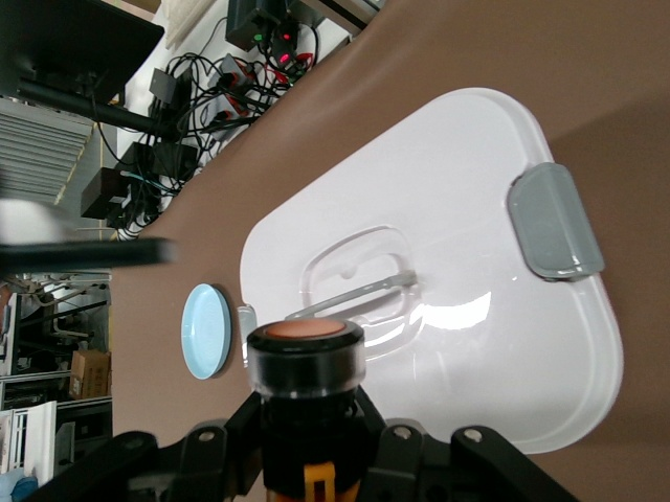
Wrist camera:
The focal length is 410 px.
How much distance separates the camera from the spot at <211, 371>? It's 777 millimetres away.
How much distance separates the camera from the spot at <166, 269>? It's 1000 millimetres away.
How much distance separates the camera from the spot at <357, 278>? It's 329 millimetres away.
